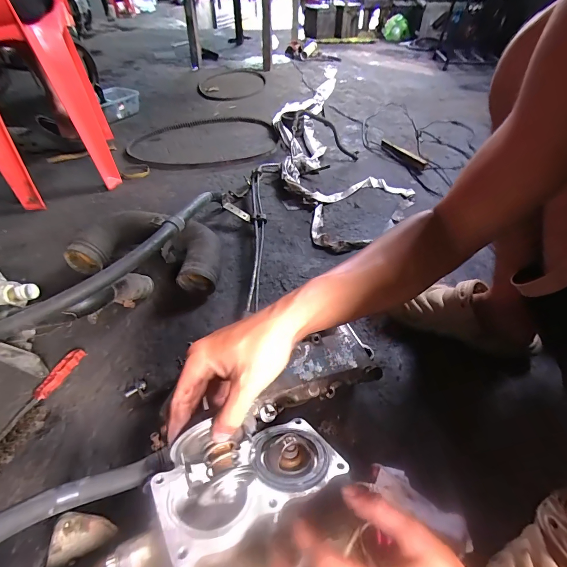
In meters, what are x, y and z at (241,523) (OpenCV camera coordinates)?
(-0.038, 0.217, 0.291)

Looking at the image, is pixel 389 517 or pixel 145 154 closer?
pixel 389 517

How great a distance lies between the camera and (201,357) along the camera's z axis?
0.265 m

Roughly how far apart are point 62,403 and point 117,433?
0.113 m

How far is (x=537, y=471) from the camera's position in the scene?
42.1cm

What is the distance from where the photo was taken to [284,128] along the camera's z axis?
1253 mm

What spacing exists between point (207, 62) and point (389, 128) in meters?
1.512

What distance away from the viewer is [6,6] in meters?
0.687

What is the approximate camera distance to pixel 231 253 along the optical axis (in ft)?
2.586

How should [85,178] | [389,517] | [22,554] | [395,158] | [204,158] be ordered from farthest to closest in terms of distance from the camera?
[204,158]
[395,158]
[85,178]
[22,554]
[389,517]

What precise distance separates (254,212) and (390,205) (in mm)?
400

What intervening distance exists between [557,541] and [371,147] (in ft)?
3.921

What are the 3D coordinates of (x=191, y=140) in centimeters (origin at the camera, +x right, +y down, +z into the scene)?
(-38.5, -59.7, 134.5)

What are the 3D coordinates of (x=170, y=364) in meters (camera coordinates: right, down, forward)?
(-0.198, 0.141, 0.566)

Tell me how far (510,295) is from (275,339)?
1.535 feet

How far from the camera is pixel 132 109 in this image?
142.2 centimetres

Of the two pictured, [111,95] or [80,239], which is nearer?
[80,239]

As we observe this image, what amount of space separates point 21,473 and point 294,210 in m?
0.766

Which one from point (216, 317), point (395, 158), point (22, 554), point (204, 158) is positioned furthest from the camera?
point (204, 158)

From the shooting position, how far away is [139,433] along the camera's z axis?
499 millimetres

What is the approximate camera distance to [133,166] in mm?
1105

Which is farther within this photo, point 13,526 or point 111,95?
point 111,95

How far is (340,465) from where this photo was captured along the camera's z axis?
1.167 ft
